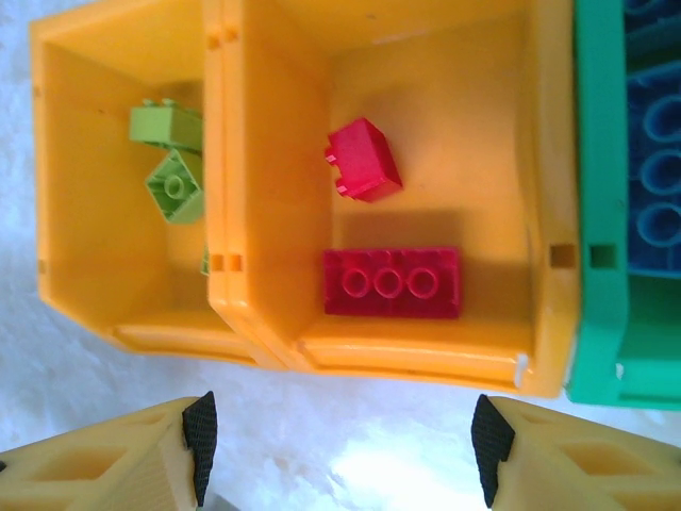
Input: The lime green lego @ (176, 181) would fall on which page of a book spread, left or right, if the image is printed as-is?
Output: left
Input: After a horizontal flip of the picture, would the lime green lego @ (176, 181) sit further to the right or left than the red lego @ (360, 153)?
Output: right
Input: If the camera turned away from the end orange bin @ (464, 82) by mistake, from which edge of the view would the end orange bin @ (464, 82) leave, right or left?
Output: right
